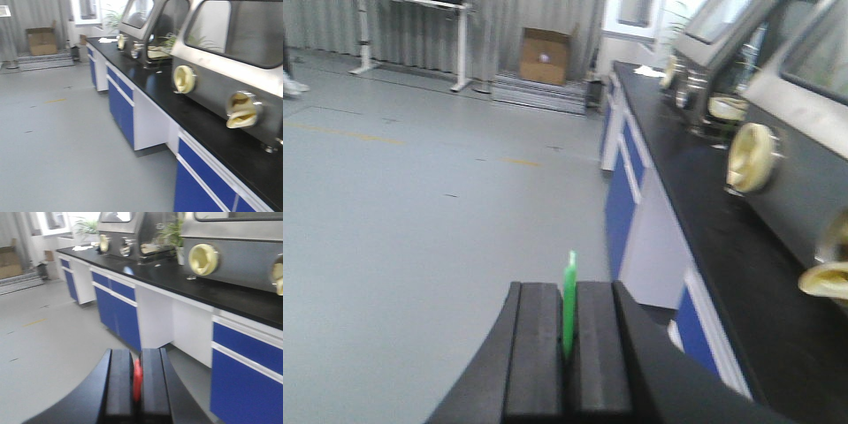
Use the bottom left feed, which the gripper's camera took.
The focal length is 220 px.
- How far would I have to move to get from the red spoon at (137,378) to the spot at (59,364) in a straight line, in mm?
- 1876 mm
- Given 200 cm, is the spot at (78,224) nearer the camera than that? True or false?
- false
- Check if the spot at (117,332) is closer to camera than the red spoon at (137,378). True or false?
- false
